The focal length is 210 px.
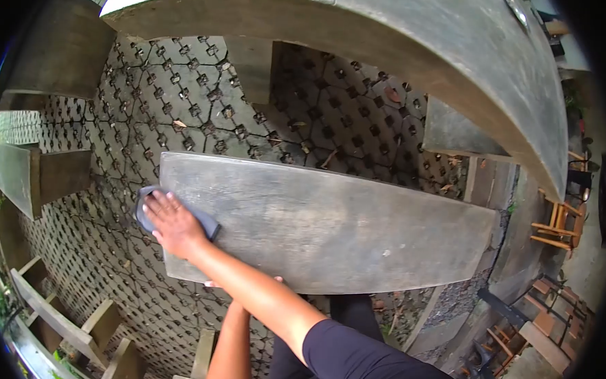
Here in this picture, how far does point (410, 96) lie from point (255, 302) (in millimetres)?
1112

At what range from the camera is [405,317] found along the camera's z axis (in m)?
1.246

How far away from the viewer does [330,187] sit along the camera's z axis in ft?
1.430

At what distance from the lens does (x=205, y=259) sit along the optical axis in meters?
0.332

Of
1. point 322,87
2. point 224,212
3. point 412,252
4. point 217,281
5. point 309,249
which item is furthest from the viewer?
point 322,87

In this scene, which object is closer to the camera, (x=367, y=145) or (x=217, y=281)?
(x=217, y=281)

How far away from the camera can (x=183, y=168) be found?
0.378m

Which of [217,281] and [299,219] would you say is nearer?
[217,281]

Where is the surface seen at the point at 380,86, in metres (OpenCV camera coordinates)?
(0.386, -0.510, 0.899)

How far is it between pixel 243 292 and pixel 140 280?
105.3cm

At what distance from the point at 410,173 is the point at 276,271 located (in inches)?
34.20

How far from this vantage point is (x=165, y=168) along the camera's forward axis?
370 millimetres

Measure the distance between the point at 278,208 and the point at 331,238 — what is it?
0.141 meters

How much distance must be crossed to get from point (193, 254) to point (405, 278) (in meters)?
0.569

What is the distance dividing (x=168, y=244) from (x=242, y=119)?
2.067 feet

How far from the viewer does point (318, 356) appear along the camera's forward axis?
8.14 inches

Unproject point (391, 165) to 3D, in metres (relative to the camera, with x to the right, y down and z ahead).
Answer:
(0.444, -0.122, 0.984)

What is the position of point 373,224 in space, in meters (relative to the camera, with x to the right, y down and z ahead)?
(0.168, 0.083, 0.478)

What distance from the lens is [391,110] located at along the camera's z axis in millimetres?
922

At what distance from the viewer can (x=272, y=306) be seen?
0.915 feet

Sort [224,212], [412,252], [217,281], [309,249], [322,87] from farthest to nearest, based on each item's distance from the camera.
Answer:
[322,87] → [412,252] → [309,249] → [224,212] → [217,281]

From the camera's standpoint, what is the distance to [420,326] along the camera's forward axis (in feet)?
4.134

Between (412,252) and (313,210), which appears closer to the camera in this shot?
(313,210)
